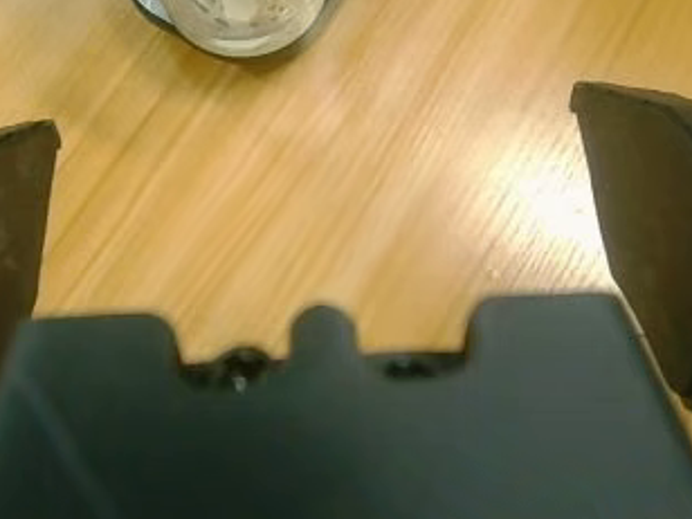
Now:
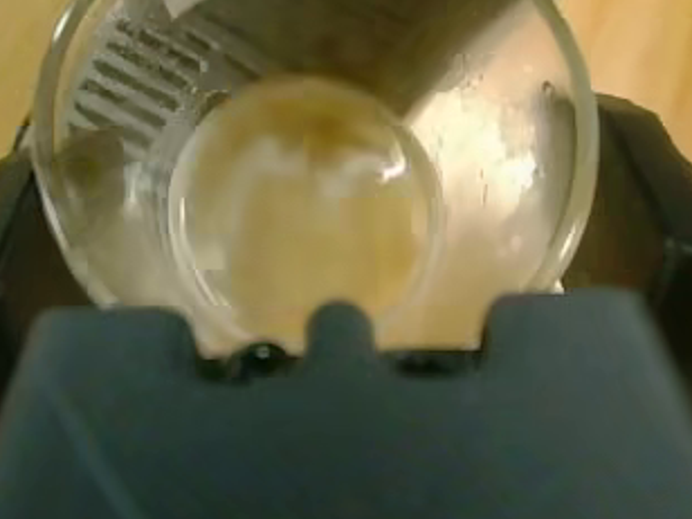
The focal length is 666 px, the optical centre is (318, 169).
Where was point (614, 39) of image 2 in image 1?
out of view
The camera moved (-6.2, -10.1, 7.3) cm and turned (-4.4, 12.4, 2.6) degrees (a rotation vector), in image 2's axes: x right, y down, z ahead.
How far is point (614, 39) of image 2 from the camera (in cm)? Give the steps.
Match in image 1: out of view, so can't triangulate
Depth ~ 22.6 cm
